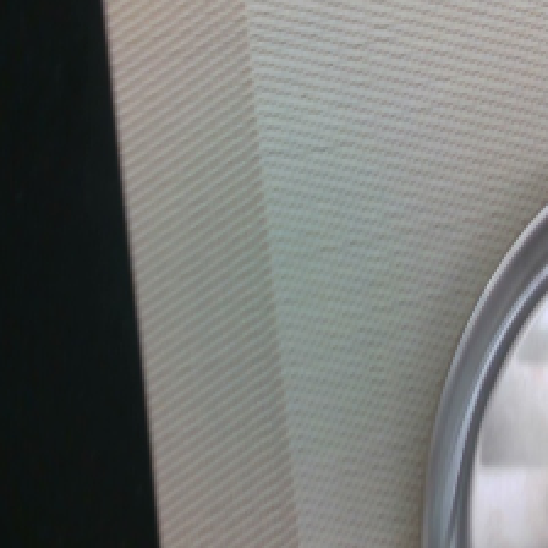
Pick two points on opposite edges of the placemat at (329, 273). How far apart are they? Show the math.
Actual size: about 11.0 cm
Edges: (135, 273), (490, 273)
Apparent size = 490 - 135 = 355 px
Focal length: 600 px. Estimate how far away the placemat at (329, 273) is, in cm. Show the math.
Depth = focal length * actual size / apparent size = 600 * 11.0 / 355 = 18.6 cm
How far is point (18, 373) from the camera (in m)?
0.185
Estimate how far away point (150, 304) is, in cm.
18.6
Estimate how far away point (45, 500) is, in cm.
18.4
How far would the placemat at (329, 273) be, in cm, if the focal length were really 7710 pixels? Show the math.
Depth = focal length * actual size / apparent size = 7710 * 11.0 / 355 = 238.9 cm
